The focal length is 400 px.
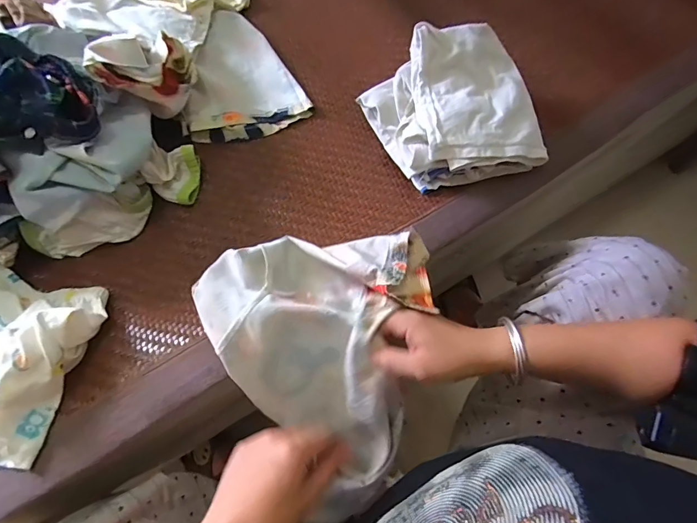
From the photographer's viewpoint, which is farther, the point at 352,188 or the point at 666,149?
the point at 666,149

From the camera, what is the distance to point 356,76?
1.978 feet

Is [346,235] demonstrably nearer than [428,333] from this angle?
No

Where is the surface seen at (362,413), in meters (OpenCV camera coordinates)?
(0.014, 0.155, 0.400)

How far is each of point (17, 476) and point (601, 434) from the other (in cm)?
53.8

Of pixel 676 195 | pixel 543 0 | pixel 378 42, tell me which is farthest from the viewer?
pixel 676 195

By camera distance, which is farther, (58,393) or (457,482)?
(58,393)

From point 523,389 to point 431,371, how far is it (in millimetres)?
169

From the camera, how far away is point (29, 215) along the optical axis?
16.15 inches

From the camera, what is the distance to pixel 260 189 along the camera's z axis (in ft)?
1.655

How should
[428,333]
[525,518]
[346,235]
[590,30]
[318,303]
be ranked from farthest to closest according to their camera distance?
[590,30], [346,235], [318,303], [428,333], [525,518]

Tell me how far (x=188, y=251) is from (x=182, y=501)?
0.275 metres

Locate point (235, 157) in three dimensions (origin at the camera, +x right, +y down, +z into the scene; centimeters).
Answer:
(-14.7, -13.5, 52.5)

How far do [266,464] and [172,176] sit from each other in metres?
0.361

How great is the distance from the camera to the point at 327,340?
0.405 m

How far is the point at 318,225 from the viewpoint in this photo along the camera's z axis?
1.566ft

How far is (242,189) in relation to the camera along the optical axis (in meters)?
0.504

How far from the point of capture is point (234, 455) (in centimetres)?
33.6

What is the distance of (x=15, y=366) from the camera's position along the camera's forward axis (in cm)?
34.4

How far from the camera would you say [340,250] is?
16.58 inches

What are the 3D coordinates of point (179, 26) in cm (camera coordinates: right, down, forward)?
(-23.5, -32.7, 57.1)

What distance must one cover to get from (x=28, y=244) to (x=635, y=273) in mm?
647

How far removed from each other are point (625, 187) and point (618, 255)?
68.9 cm
